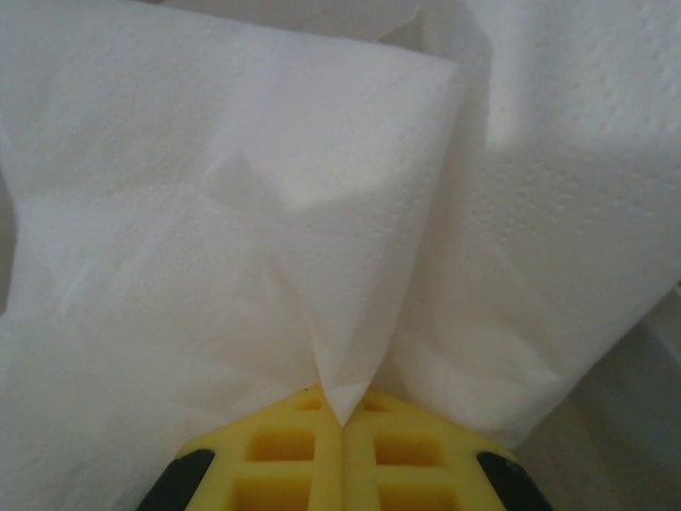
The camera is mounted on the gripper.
<question>Tell me the distance between the white tissue paper at pixel (x=214, y=213) and the surface at (x=106, y=84).
A: 0.032 m
B: 0.018 m</question>
<answer>A</answer>
<question>what is distance of the white tissue paper at pixel (x=214, y=213) to the camera
A: 0.129 m
B: 0.078 m</question>
<answer>B</answer>
<question>Can you tell how far the surface at (x=510, y=368) is from the camera?
A: 0.067 m
B: 0.039 m</question>
<answer>A</answer>
